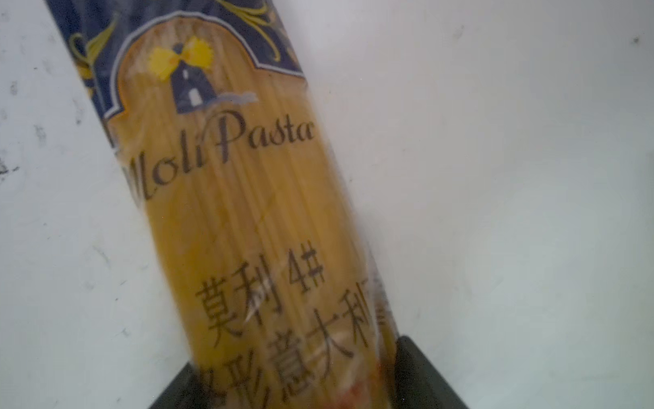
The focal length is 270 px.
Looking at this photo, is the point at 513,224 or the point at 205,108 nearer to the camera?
the point at 205,108

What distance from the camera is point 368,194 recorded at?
0.107 meters

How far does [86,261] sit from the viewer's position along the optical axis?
4.07 inches

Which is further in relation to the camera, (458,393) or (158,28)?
(458,393)

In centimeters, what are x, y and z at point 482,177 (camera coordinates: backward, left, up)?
(-10.7, -5.8, 1.0)

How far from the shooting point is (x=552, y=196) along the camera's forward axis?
0.348 feet

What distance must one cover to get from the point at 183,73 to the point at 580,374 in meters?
0.160

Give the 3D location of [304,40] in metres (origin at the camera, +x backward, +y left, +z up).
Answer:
(-0.108, 0.009, 0.062)

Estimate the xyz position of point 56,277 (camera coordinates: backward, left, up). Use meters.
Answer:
(-0.102, 0.109, -0.027)

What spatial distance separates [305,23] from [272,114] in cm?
5.5

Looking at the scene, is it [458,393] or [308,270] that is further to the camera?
[458,393]

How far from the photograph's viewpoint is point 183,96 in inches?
2.76

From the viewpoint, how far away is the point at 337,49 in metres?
0.108

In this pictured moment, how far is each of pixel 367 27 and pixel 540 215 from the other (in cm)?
9.4

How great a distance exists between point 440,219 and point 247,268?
0.244ft

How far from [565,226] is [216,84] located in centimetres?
12.8

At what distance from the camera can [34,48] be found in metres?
0.110

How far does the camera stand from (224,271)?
0.067 m

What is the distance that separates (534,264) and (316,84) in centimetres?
10.3

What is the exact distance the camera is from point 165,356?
10.2 cm

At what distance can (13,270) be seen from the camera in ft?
0.335
